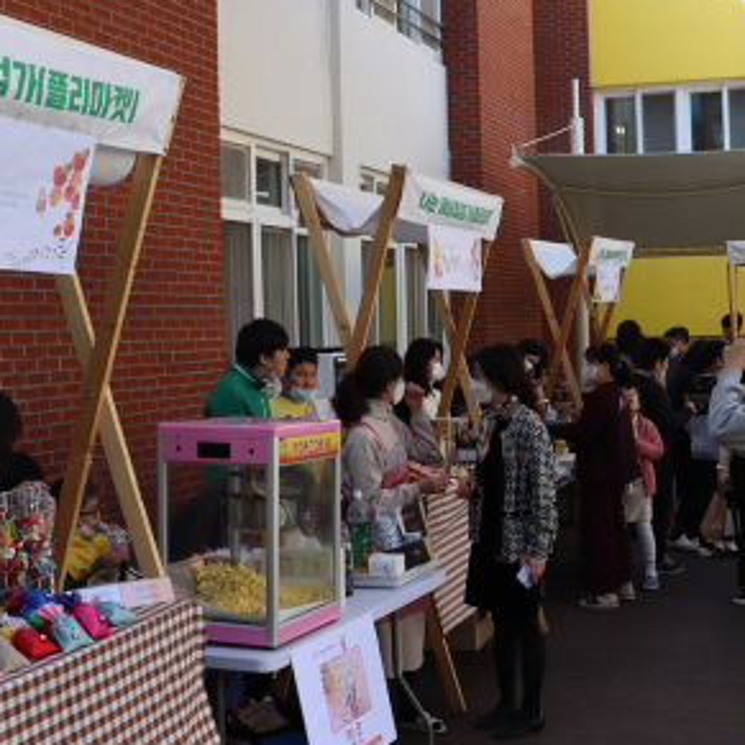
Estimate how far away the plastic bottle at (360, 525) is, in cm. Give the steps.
Edge pixels: (356, 488), (363, 572)
Physical span: about 36.9 cm
Span in the image = sqrt((363 - 356)^2 + (572 - 488)^2) = 84 px
Focal length: about 1290 px
Depth = focal length * physical span / span in the image = 1290 * 36.9 / 84 = 566.7 cm
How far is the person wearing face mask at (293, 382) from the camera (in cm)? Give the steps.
Edge pixels: (295, 348), (293, 418)
Physical span: about 40.1 cm
Span in the image = sqrt((295 - 293)^2 + (418 - 348)^2) = 70 px
Depth = focal length * physical span / span in the image = 1290 * 40.1 / 70 = 739.0 cm
